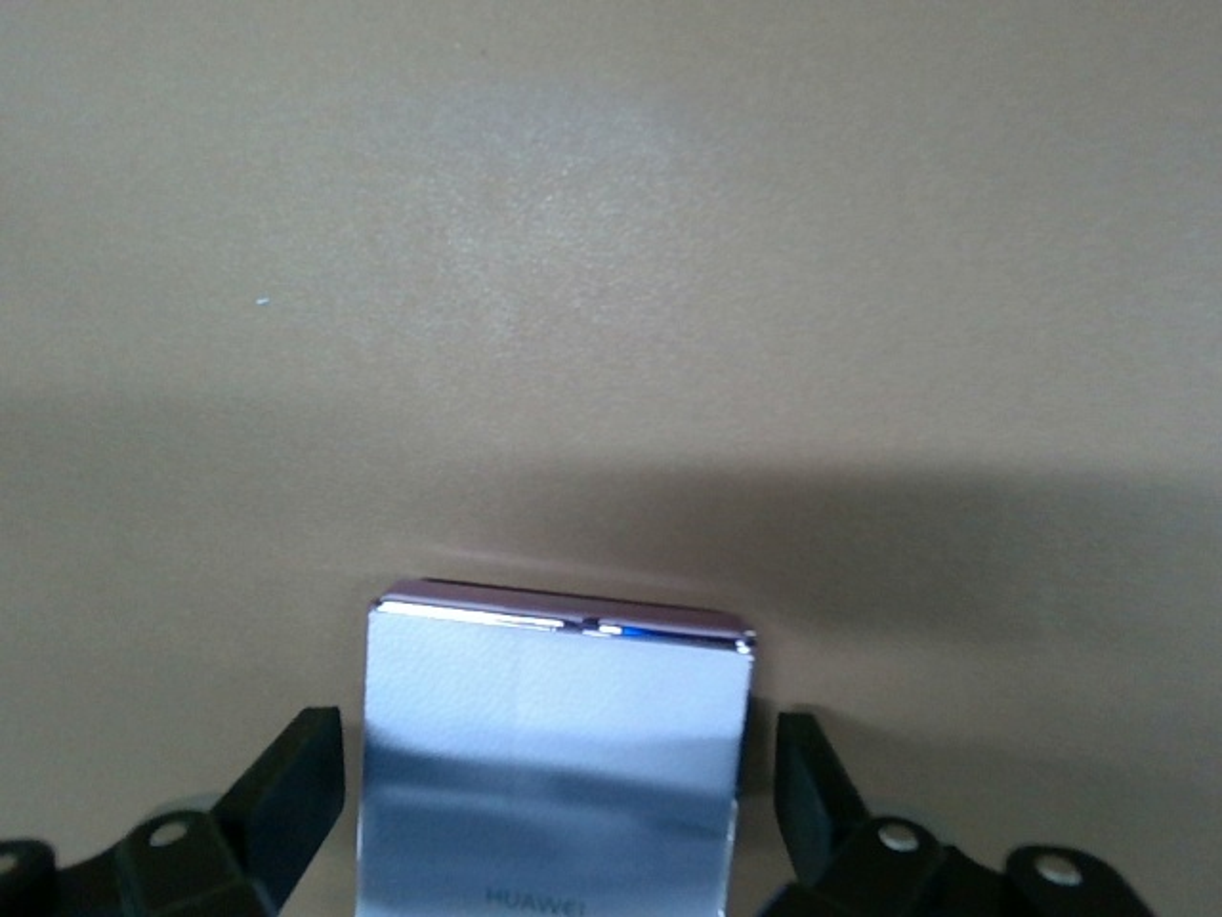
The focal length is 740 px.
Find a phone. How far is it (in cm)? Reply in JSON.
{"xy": [554, 736], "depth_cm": 13.8}
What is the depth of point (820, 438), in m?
0.143
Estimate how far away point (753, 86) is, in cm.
13.8
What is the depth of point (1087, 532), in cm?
13.8
